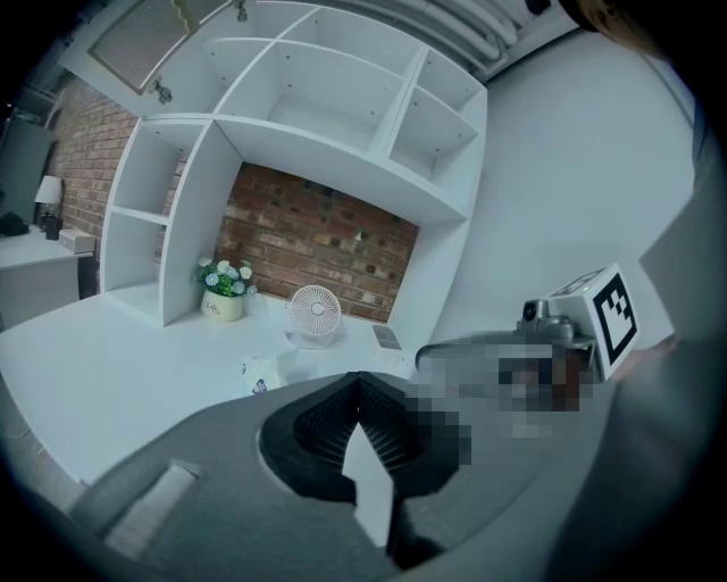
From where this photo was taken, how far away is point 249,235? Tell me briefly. The estimated depth of point 249,235 from the camera is 55.6 centimeters.
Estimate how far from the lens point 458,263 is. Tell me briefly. Point 458,263 is at a depth of 44.7 centimeters.
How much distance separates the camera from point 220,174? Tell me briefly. Looking through the camera, point 220,174 is about 34.8 centimeters away.
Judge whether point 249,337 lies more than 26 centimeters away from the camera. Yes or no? yes
